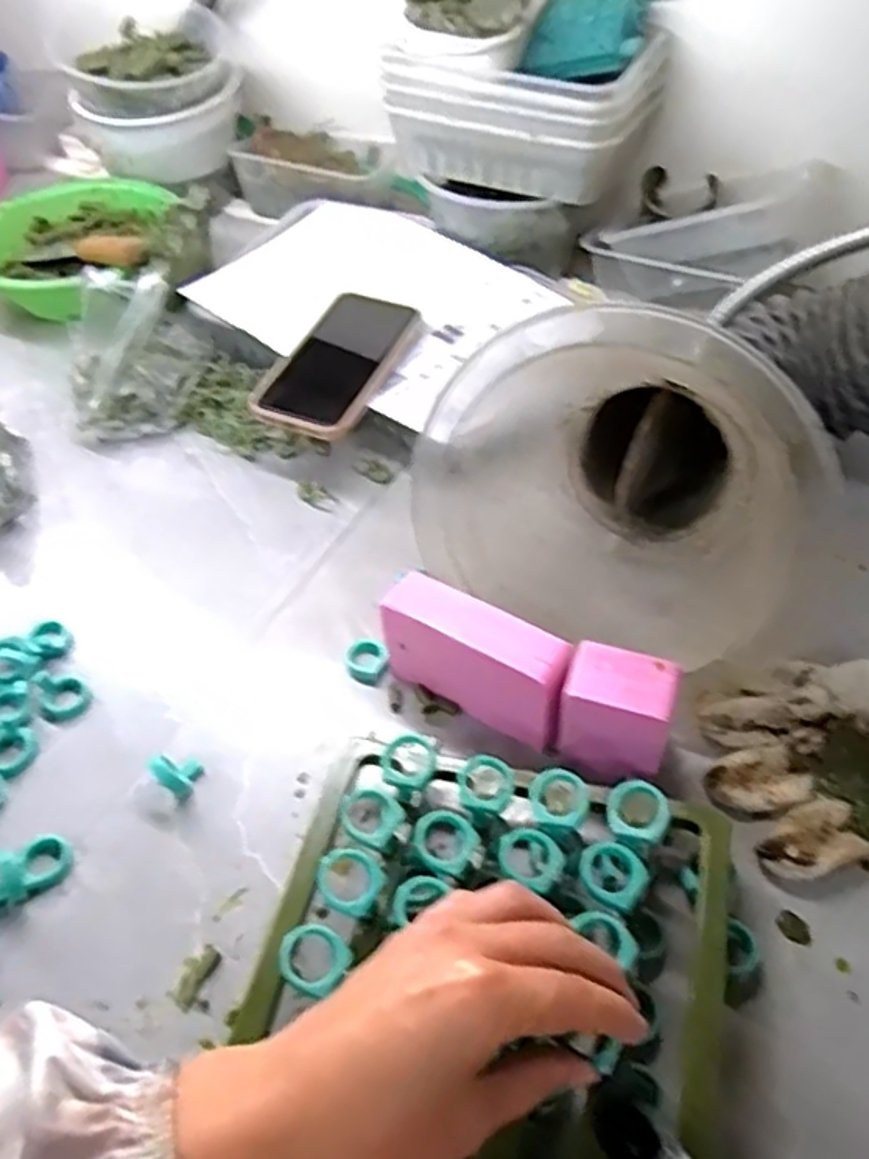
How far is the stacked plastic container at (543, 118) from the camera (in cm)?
74.1
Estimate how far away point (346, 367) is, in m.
0.650
